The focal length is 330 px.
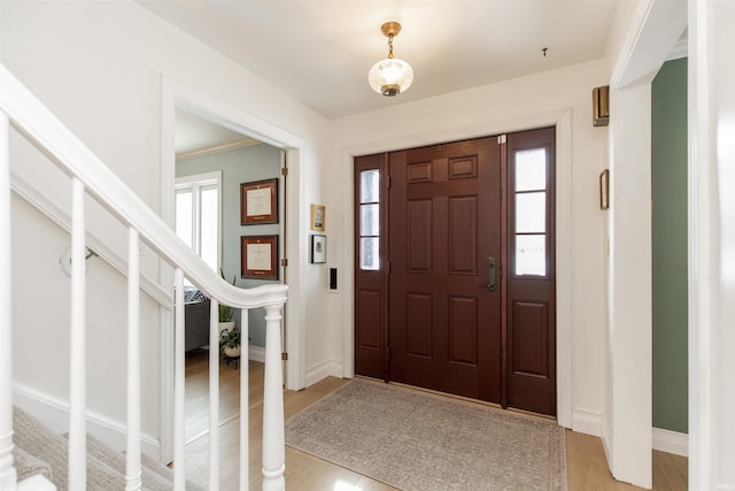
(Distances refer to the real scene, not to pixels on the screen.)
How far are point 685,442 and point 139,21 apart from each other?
4010 mm

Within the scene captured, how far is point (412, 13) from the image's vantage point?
6.08 ft

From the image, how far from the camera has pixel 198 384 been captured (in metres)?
3.11

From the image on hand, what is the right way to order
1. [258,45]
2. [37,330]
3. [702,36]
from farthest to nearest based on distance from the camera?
[258,45] > [37,330] > [702,36]

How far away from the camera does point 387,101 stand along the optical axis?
299 cm

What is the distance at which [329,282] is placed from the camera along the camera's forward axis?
3367mm

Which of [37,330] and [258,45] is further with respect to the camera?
[258,45]

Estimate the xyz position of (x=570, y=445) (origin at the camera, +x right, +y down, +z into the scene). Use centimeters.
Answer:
(131, 130, 214)

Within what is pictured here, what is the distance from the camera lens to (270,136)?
2678mm

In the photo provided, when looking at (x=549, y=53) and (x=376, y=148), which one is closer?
(x=549, y=53)

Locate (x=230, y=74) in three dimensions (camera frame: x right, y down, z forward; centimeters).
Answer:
(-97, -121, 234)

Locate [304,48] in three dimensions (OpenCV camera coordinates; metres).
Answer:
(-0.42, -1.32, 2.21)

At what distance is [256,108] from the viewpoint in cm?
255

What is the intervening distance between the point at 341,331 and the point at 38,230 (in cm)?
239

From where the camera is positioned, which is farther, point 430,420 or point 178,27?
point 430,420

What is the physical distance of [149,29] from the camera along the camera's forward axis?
188 centimetres

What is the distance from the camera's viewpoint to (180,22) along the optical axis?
1.97 meters

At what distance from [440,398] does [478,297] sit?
0.92 meters

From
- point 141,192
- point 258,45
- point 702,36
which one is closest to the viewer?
point 702,36

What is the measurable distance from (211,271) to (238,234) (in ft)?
10.4

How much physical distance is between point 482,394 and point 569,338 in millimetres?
822

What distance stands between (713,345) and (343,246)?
2.76m

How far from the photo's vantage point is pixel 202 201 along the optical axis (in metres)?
4.48
